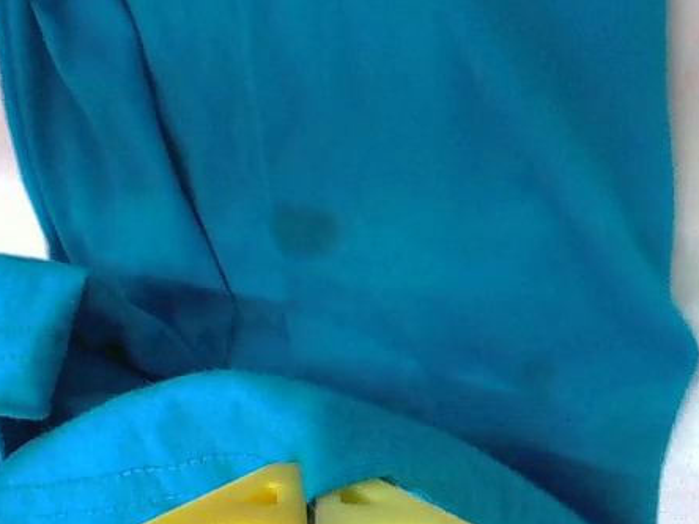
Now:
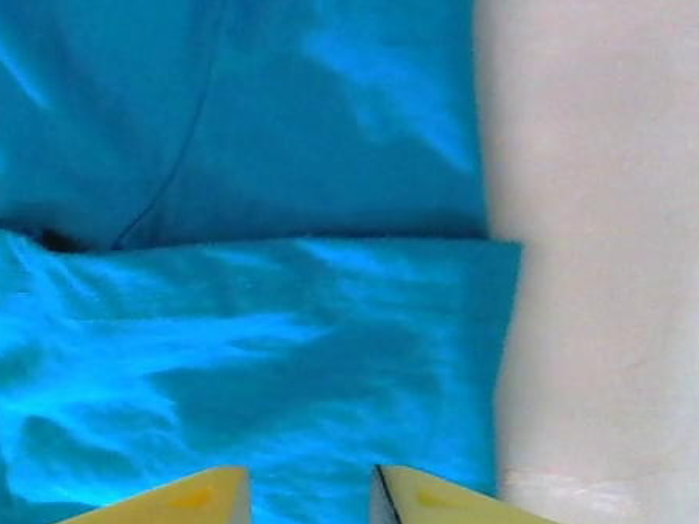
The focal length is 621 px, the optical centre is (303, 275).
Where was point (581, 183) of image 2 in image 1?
out of view
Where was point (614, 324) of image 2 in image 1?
out of view
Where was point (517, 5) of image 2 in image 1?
out of view
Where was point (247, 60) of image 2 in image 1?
out of view
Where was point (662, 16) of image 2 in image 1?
out of view
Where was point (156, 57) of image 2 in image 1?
out of view
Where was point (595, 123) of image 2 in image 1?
out of view
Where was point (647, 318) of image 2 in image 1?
out of view
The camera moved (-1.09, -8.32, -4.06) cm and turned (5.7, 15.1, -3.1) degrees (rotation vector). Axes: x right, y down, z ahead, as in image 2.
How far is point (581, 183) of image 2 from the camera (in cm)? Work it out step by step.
Same point in image 1: out of view, so can't triangulate
Estimated depth ≈ 14.8 cm
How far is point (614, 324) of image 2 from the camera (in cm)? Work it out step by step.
Same point in image 1: out of view, so can't triangulate
Estimated depth ≈ 15.3 cm
